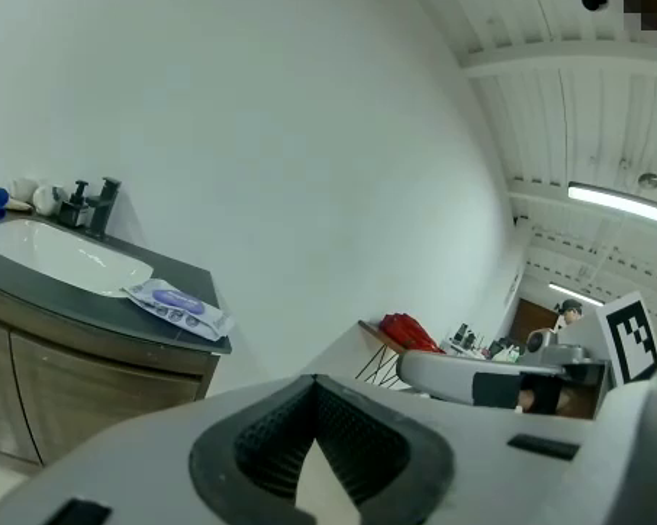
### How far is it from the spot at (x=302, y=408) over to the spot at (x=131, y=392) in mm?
419

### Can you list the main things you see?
I see a sink with a dark faucet, a soap dispenser, a soft white and purple pack, a red item on a small table, ceiling lights and a black-and-white marker.

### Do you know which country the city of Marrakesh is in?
Morocco

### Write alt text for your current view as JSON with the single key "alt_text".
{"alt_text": "Wide-angle gripper view of a sink vanity by a white wall, with a cluttered room behind"}

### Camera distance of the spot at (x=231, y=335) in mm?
853

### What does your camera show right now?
It's a tilted, wide-angle view past my gripper of a bathroom-style sink cabinet against a plain pale wall, with a cluttered workspace in the background.

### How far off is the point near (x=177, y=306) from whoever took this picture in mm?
347

